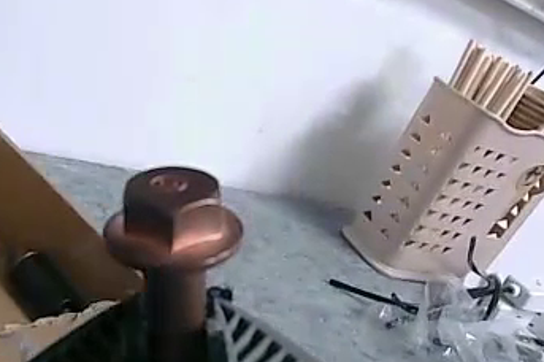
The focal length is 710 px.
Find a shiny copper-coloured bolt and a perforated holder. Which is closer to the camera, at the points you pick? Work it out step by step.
Shiny copper-coloured bolt: pixel (175, 231), depth ≈ 10.4 cm
Perforated holder: pixel (468, 175), depth ≈ 57.0 cm
Compare the depths: 10.4 < 57.0
Closer: shiny copper-coloured bolt
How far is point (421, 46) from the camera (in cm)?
64.7
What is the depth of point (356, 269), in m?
0.592
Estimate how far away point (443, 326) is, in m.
0.488
